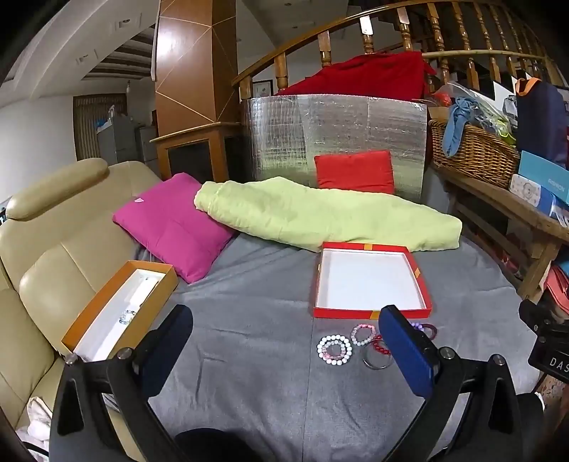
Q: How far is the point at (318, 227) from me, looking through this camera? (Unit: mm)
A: 642 mm.
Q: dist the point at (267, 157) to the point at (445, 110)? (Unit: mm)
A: 973 mm.
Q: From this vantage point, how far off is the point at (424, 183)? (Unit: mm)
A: 1074 mm.
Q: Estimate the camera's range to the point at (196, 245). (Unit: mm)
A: 616 mm.
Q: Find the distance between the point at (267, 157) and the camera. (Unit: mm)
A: 1176 mm.
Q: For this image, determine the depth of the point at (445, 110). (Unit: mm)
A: 598 mm.
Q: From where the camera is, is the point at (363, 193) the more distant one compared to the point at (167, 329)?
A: Yes.
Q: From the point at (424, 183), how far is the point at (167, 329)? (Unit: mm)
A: 1393 mm.
